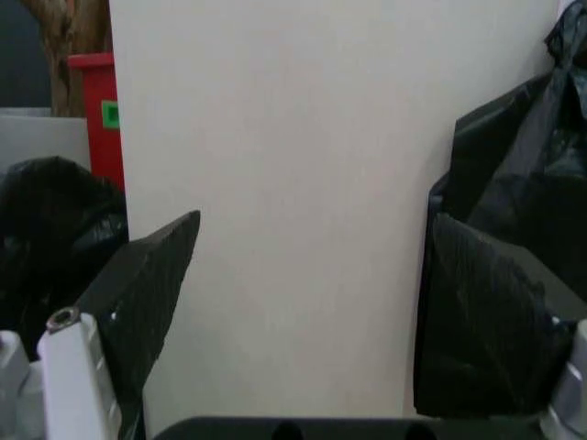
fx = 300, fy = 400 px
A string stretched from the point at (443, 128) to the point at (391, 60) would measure 3.9 inches.
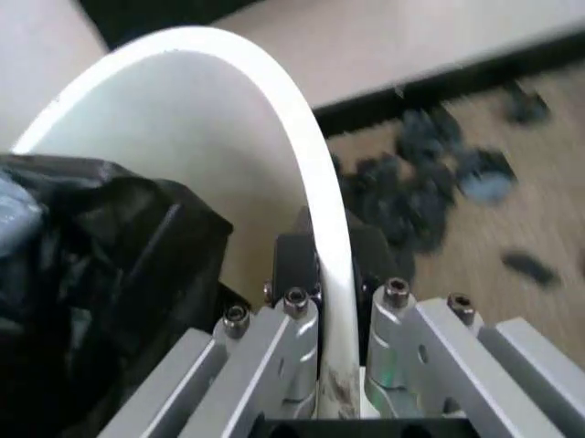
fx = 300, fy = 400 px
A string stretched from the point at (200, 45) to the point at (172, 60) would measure 0.8 inches.
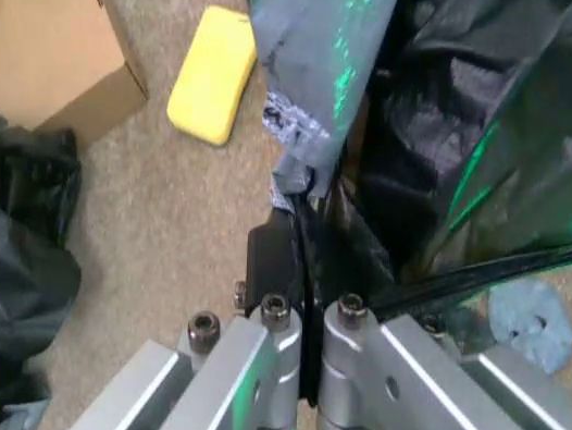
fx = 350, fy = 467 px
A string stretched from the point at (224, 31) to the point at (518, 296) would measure 13.3 inches.
